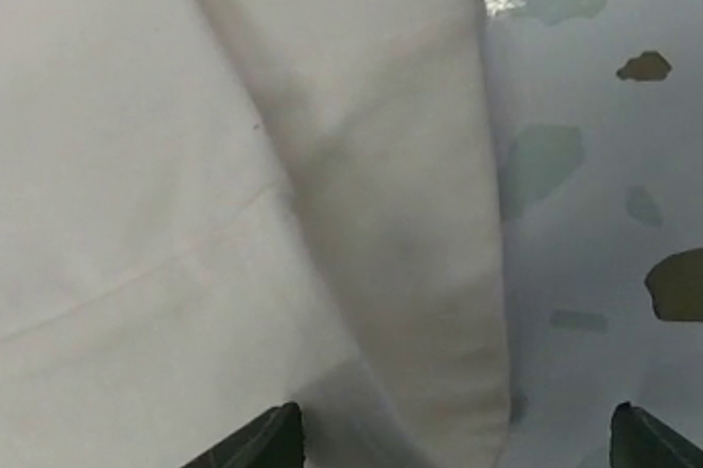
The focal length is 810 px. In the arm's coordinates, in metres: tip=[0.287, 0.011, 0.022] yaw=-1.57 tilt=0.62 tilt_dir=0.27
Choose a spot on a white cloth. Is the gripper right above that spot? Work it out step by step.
White cloth: pixel (76, 257)
Where the gripper would land: (465, 407)
Offset right in the picture ≈ -0.081 m
Offset up in the picture ≈ 0.028 m
Picture right, in the arm's axes = (cos(yaw), sin(yaw)) = (cos(-1.57), sin(-1.57)) = (0.001, -1.000)
Picture up, in the arm's axes = (-sin(yaw), cos(yaw)) = (1.000, 0.001)
Move = offset right × picture right + offset up × picture up = -0.081 × (0.001, -1.000) + 0.028 × (1.000, 0.001) = (0.028, 0.081) m
Goal = tip + move = (0.287, 0.011) + (0.028, 0.081) = (0.315, 0.092) m
Length of the move = √(0.028² + 0.081²) = 0.086 m
Lined up (within 0.02 m)? 0.086 ≥ 0.02, so no
